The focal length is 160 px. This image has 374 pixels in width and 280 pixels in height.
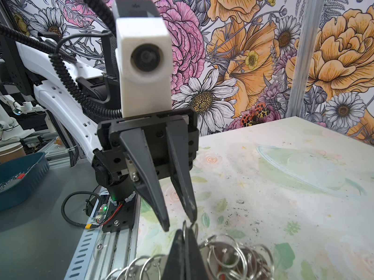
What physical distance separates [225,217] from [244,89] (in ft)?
1.794

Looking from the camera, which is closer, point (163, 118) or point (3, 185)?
point (163, 118)

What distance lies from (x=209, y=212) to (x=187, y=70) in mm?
501

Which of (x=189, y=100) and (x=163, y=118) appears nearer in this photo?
(x=163, y=118)

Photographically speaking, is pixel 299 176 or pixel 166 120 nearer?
pixel 166 120

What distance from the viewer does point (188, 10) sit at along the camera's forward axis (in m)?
0.563

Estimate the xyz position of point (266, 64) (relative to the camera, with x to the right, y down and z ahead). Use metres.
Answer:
(0.335, -0.297, 0.686)

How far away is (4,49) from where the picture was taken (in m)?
0.301

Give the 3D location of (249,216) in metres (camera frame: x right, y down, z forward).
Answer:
(0.134, 0.156, 0.335)

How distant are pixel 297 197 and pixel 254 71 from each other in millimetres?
513

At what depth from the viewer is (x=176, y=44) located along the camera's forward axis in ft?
1.951

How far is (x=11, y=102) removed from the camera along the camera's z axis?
0.902 m

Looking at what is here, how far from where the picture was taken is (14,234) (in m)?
0.372

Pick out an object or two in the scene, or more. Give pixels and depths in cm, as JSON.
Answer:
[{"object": "blue bin", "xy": [5, 179], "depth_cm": 55.8}]

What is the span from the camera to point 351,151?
0.480m

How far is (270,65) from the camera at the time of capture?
2.267 feet

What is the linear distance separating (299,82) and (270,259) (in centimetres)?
72.9

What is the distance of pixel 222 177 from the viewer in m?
0.452
